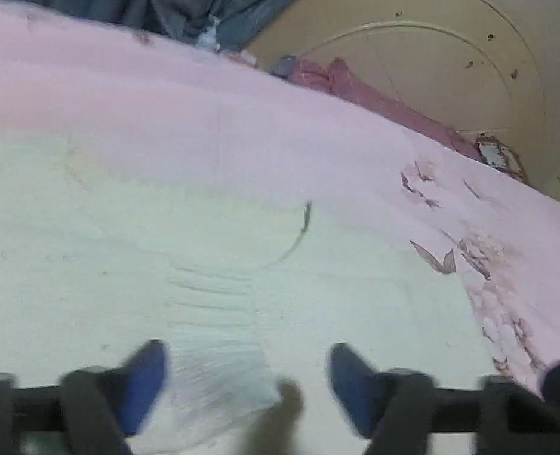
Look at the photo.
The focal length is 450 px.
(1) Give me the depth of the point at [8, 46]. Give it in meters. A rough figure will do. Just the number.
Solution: 0.24
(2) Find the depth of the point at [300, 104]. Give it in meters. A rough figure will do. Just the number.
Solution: 0.41
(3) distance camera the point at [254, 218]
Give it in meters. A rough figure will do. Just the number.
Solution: 0.25
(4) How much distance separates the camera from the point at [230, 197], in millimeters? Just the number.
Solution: 250
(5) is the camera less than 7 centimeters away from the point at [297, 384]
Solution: nope
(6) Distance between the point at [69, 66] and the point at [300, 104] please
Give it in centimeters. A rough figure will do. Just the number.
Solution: 22
